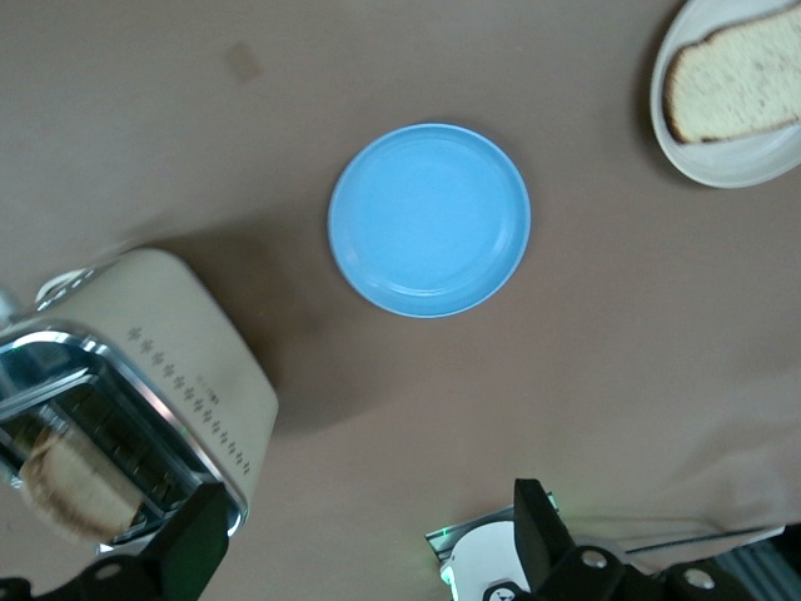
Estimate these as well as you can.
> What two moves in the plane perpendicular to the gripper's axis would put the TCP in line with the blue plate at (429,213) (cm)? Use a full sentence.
The alignment correction needed for the blue plate at (429,213) in the gripper's frame is 3.5 cm right and 12.6 cm up.
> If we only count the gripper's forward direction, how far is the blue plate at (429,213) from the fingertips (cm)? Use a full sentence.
Along the tool axis, the blue plate sits beyond the tool tip by 33.8 cm.
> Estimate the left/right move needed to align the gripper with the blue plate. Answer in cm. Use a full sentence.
Seen from the wrist camera, the blue plate is offset from the fingertips by 3.5 cm right.
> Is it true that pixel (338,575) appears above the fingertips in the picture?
No.
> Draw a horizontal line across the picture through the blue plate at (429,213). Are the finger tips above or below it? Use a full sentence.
In the picture, the finger tips are below the blue plate at (429,213).
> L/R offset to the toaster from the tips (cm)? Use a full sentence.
The arm's lateral step to align the jaws with the toaster is 19.6 cm left.
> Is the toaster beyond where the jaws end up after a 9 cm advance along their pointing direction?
yes
